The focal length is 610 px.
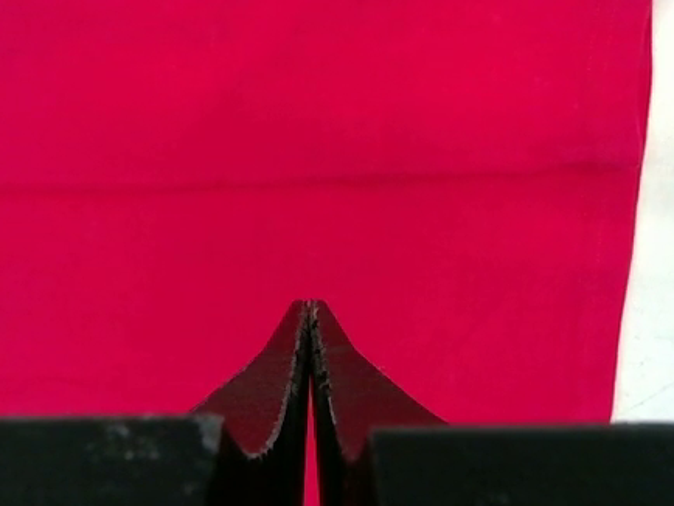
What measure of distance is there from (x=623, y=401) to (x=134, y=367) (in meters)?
0.248

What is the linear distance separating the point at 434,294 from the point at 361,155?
0.250 feet

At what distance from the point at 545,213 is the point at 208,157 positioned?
0.163 metres

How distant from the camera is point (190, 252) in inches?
12.04

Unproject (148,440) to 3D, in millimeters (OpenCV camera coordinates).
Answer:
(-10, 10, 33)

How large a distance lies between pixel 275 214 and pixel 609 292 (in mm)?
165

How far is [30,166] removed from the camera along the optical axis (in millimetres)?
298

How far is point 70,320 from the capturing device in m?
0.316

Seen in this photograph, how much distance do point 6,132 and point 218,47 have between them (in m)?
0.115

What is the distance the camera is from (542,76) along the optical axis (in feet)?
0.907

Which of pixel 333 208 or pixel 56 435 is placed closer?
pixel 56 435

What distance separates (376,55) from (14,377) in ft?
0.831

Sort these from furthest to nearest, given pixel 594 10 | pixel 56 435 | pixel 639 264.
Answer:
pixel 639 264 > pixel 594 10 > pixel 56 435

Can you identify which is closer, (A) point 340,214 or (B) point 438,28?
(B) point 438,28

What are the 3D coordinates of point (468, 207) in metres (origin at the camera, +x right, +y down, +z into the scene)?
(0.062, -0.022, 0.292)

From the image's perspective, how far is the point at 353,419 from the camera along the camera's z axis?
8.1 centimetres

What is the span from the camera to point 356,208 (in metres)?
0.296

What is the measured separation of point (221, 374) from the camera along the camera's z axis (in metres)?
0.318

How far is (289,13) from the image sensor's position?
278 millimetres

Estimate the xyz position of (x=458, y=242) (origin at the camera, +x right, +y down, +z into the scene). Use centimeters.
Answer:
(5.8, -0.5, 29.6)

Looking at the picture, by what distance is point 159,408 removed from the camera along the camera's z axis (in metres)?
0.324

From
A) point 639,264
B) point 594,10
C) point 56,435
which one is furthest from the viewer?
point 639,264
